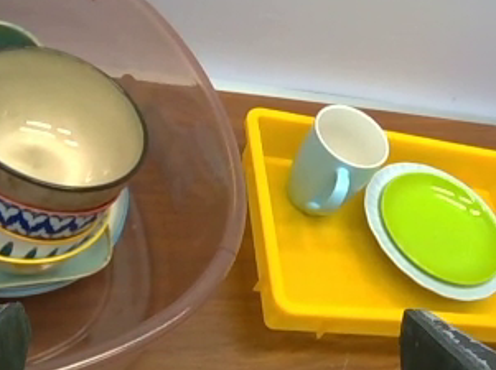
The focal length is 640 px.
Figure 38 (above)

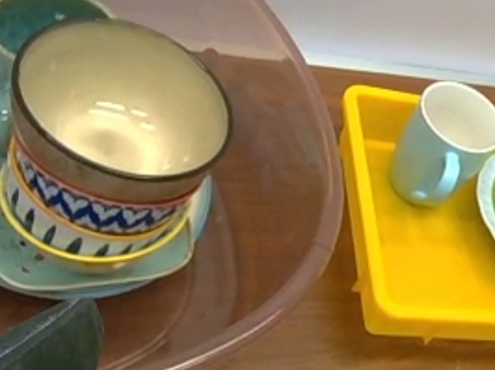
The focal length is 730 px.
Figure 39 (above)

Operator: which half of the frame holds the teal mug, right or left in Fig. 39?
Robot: right
